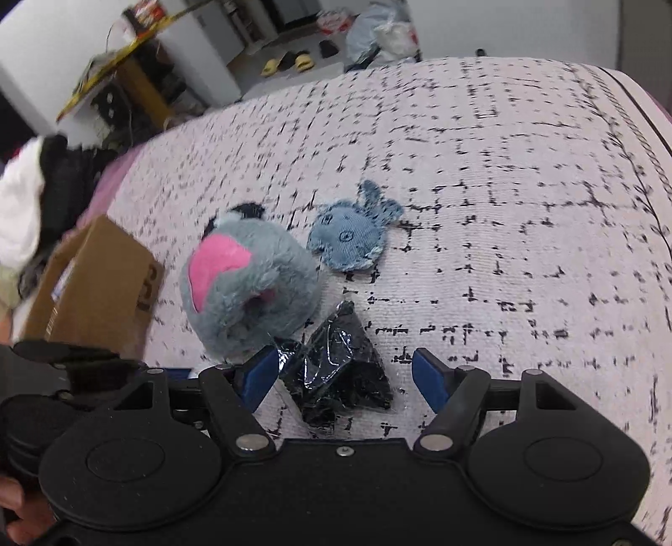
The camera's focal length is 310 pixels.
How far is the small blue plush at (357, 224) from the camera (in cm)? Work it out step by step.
True span ≈ 6.5 cm
Edge pixels: (325, 263), (381, 196)
Span in the image = √((381 − 325)² + (263 − 196)²) = 87 px
Distance from the camera = focal length × true span / span in the image = 310 × 6.5 / 87 = 23.2 cm
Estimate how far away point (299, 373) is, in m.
0.143
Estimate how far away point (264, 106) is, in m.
0.423
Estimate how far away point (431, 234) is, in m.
0.216
